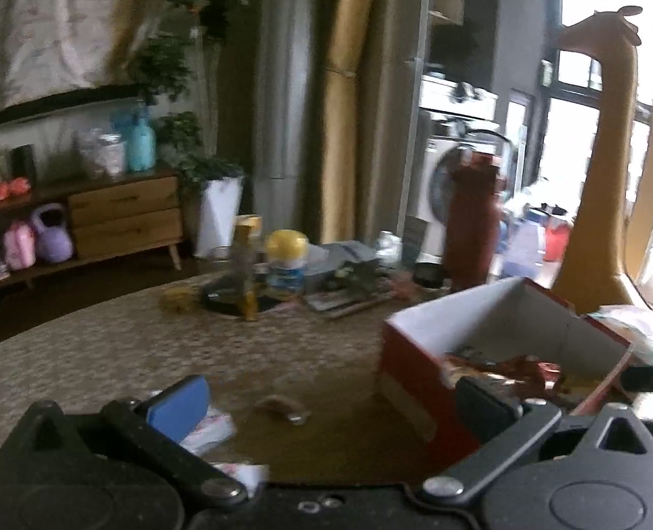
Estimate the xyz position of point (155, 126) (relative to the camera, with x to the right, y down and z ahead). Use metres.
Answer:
(-0.785, -0.646, 1.538)

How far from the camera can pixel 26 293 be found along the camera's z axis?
1.369m

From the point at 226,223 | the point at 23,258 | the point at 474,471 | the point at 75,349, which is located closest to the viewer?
the point at 474,471

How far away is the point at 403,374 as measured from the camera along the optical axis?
37.8cm

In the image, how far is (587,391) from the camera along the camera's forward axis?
1.235 feet

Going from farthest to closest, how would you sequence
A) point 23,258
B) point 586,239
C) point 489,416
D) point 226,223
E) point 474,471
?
1. point 226,223
2. point 23,258
3. point 586,239
4. point 489,416
5. point 474,471

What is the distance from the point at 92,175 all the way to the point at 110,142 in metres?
0.162

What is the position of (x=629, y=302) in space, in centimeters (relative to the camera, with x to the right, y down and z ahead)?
(73.6, 7.7, 70.3)

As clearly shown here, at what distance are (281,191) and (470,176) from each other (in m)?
1.275

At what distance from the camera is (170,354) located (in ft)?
1.559

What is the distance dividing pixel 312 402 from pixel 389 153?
1404 mm

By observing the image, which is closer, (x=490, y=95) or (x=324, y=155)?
(x=324, y=155)

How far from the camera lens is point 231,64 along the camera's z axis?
1.557 m

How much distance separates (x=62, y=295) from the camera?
1372mm

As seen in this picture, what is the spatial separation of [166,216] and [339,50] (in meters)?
1.036

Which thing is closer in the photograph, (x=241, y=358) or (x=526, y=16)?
(x=241, y=358)

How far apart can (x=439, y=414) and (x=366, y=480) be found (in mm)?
97

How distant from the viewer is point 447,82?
1661 millimetres

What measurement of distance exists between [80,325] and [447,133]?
1768 mm

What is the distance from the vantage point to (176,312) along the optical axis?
0.564m

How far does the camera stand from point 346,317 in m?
0.584

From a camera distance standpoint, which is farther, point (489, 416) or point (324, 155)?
point (324, 155)

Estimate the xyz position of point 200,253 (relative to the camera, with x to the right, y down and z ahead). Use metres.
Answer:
(-0.604, -0.059, 1.751)
